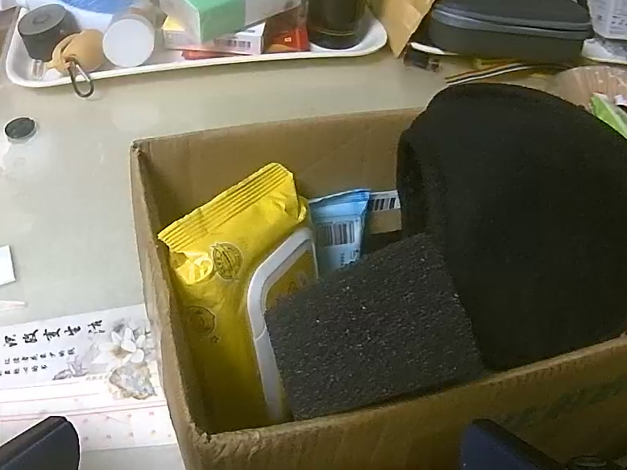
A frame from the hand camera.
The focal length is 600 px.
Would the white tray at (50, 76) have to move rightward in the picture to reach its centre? yes
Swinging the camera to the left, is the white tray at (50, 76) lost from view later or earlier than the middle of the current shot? later
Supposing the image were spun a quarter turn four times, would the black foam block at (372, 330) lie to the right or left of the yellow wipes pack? right
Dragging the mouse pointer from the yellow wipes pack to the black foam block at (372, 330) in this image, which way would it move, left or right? right
